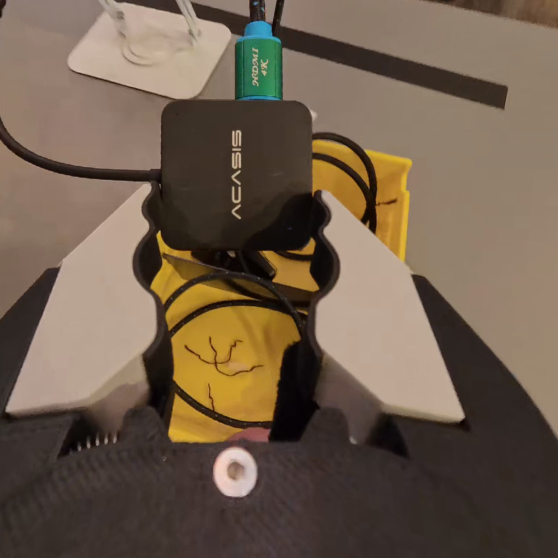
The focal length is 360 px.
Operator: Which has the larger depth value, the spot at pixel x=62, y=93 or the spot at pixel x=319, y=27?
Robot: The spot at pixel x=319, y=27.
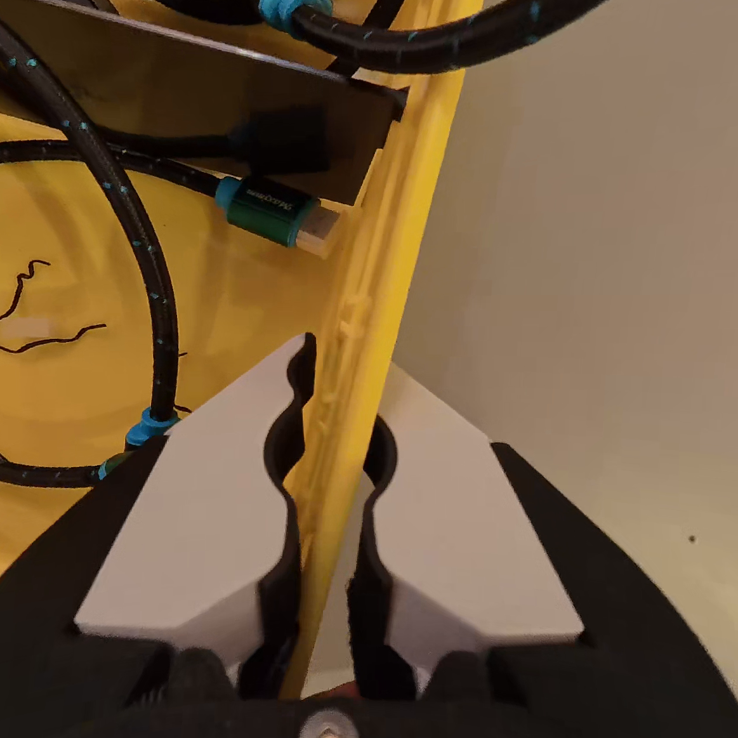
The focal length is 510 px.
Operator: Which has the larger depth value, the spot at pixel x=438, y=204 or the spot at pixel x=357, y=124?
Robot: The spot at pixel x=438, y=204.
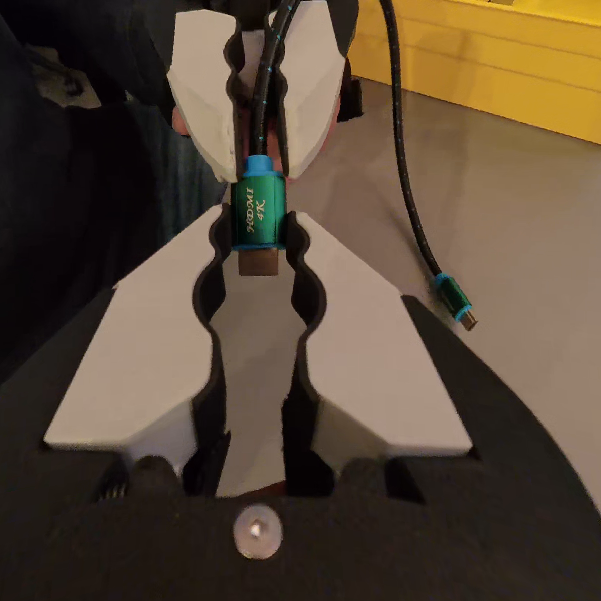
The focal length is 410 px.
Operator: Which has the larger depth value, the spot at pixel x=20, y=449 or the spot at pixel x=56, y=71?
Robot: The spot at pixel x=56, y=71.
